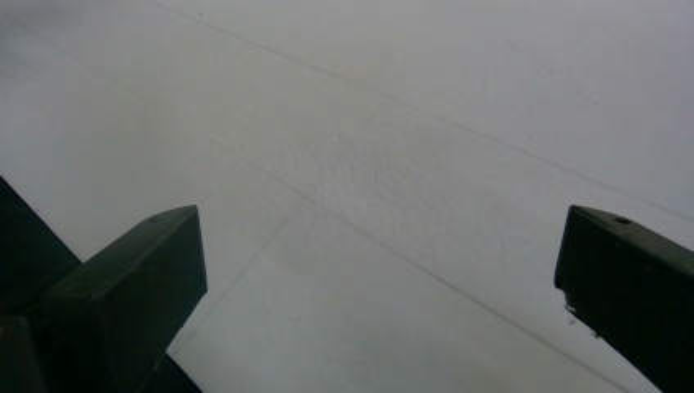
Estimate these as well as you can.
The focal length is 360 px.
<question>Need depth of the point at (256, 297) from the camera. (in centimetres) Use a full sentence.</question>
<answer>The point at (256, 297) lies at roughly 18.9 centimeters from the camera.</answer>
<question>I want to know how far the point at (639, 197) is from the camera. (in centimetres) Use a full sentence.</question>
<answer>In this image, the depth of the point at (639, 197) is roughly 18.3 centimeters.</answer>
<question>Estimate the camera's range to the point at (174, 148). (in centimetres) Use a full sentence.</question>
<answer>The camera's distance to the point at (174, 148) comes out to 25.2 centimeters.</answer>
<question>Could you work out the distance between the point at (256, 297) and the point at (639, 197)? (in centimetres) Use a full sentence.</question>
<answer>The point at (256, 297) and the point at (639, 197) are 20.7 centimeters apart.</answer>
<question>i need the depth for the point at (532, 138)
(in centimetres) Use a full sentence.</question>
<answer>From the look of it, the point at (532, 138) is 21.0 centimeters from the camera.</answer>
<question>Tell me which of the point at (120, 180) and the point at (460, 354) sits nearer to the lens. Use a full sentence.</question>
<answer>Of the point at (120, 180) and the point at (460, 354), the lower depth value goes to the point at (460, 354).</answer>
